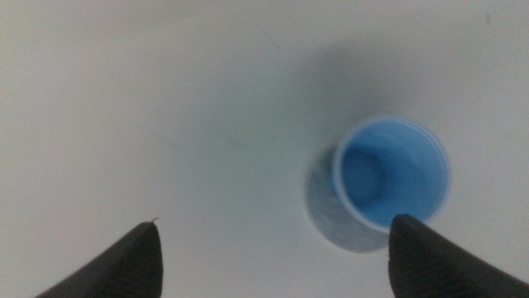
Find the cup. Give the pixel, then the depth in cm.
x=390, y=182, 27.9 centimeters
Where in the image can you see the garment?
This photo doesn't show any garment.
